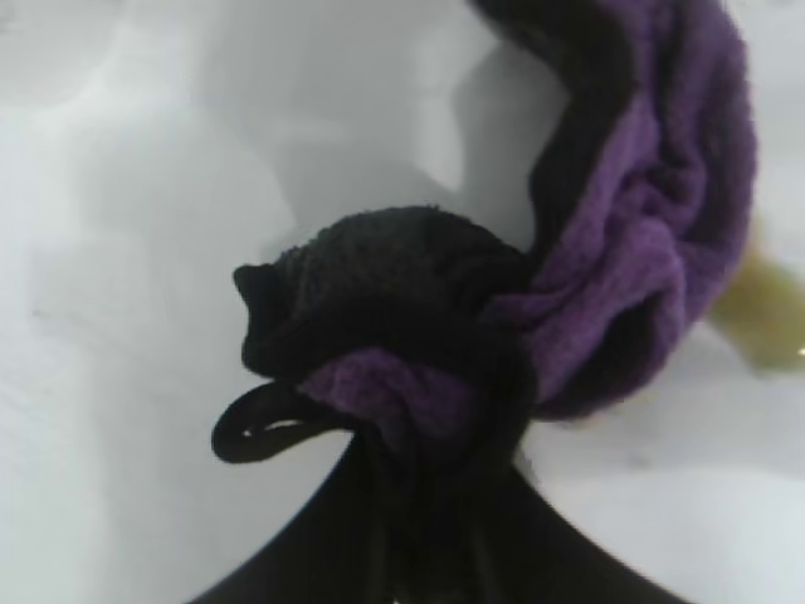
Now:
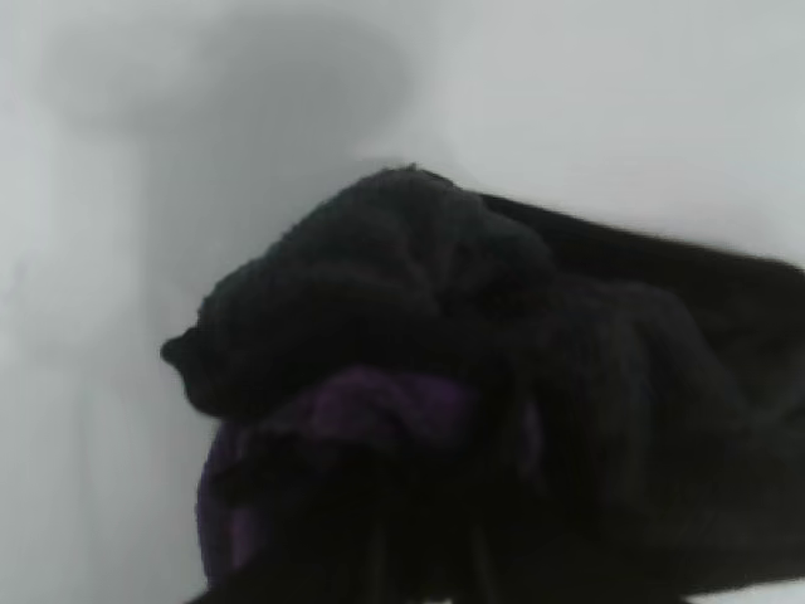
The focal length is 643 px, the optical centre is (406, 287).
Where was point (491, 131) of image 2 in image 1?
out of view
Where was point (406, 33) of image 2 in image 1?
out of view
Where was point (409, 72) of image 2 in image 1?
out of view
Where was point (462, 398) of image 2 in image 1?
moved
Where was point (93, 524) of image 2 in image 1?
[260, 93]
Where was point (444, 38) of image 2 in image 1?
out of view
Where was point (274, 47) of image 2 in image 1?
out of view
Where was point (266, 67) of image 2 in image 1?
out of view
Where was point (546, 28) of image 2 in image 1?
out of view
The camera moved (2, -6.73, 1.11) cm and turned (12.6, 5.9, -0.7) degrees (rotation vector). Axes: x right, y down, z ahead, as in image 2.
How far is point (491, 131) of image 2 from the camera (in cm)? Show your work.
Match in image 1: out of view, so can't triangulate
Depth by eye ~ 14.7 cm
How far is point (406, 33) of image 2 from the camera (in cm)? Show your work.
Match in image 1: out of view, so can't triangulate
Depth by eye ~ 15.4 cm
